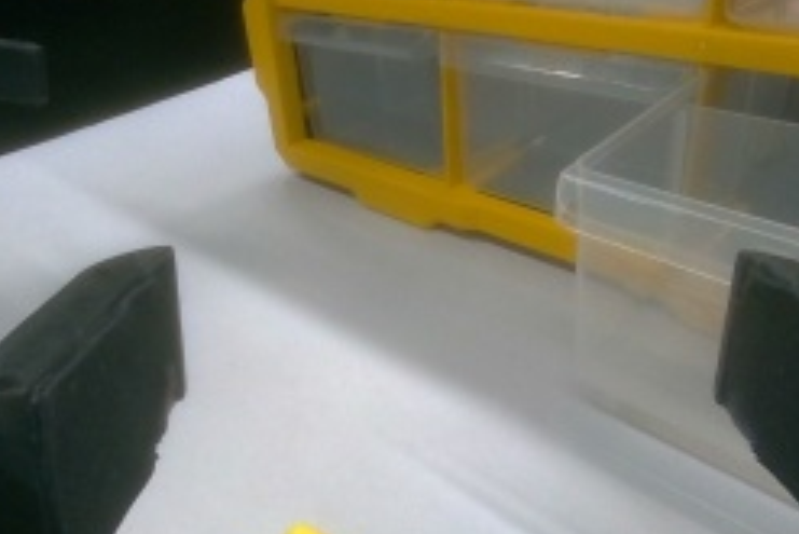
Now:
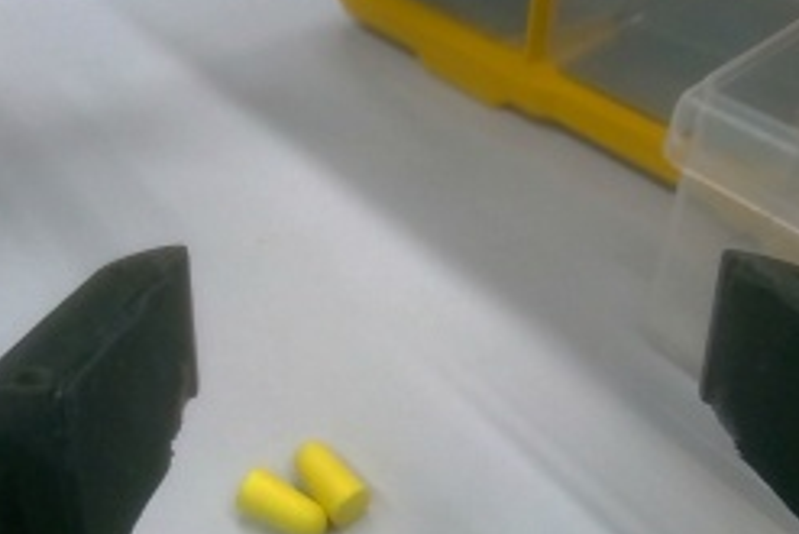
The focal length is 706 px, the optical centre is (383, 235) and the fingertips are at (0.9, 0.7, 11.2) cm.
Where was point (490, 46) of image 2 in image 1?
[415, 178]
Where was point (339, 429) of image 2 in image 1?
[322, 511]
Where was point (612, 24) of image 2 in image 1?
[518, 147]
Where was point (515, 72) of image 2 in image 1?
[440, 196]
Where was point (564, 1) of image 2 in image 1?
[472, 133]
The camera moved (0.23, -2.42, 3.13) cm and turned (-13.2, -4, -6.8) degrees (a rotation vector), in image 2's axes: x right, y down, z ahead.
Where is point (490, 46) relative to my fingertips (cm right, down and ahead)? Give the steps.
In image 1: (415, 178)
Lens distortion: small
With the camera's turn undone = (415, 178) rotated by (13.2, 4, 6.8) degrees = (484, 15)
Parallax in y = 15 - 46 = -31 px
Pixels from centre = 15 - 235 = -220 px
Depth = (focal length · move down - pixels from centre · move ahead) / parallax = (706 · (-2.42) - (-220) · 3.13) / (-31) = (-1708.52 - (-688.6)) / (-31) = -1019.92 / (-31) = 32.9 cm
Right of the camera = (x - centre x) · depth / focal length = (490 - 383) · 32.9 / 706 = 5.0 cm
Down from the camera = (y - centre y) · depth / focal length = (46 - 235) · 32.9 / 706 = -8.8 cm
From the fingertips = (right, down, depth) - fingertips = (5.0, -8.8, 32.9) - (0.9, 0.7, 11.2) = (4.1, -9.5, 21.7) cm
Between the fingers? no
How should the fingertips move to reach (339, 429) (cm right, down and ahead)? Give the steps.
In image 1: (322, 511)
Lens distortion: small
With the camera's turn undone = (322, 511) rotated by (13.2, 4, 6.8) degrees = (353, 330)
Parallax in y = 330 - 429 = -99 px
Pixels from centre = 330 - 235 = 95 px
Depth = (focal length · move down - pixels from centre · move ahead) / parallax = (706 · (-2.42) - 95 · 3.13) / (-99) = (-1708.52 - 297.35) / (-99) = -2005.87 / (-99) = 20.3 cm
Right of the camera = (x - centre x) · depth / focal length = (339 - 383) · 20.3 / 706 = -1.3 cm
Down from the camera = (y - centre y) · depth / focal length = (429 - 235) · 20.3 / 706 = 5.6 cm
From the fingertips = (right, down, depth) - fingertips = (-1.3, 5.6, 20.3) - (0.9, 0.7, 11.2) = (-2.2, 4.9, 9.1) cm
Between the fingers? no
